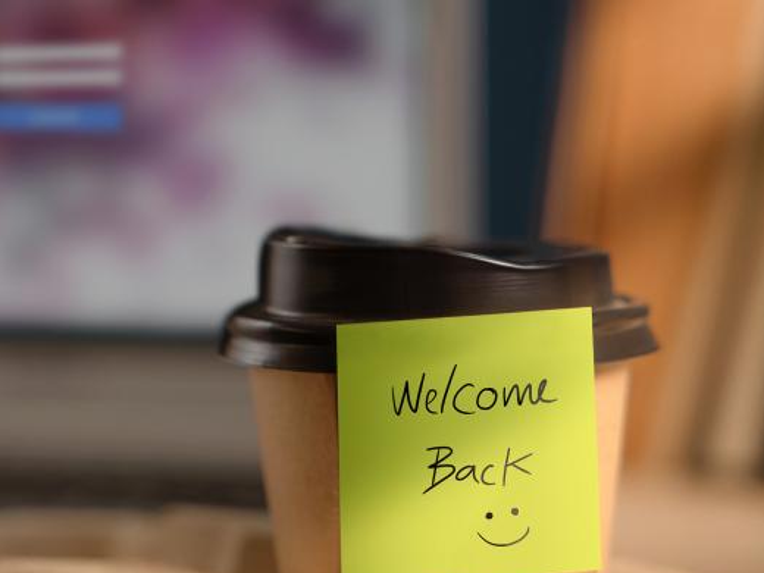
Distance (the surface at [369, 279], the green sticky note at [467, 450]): 0.042 m
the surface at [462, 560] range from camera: 0.409 m
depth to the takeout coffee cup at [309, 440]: 0.414 m
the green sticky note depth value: 0.413 m
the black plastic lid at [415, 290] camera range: 0.403 m
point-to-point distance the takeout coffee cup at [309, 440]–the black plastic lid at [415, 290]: 0.039 m
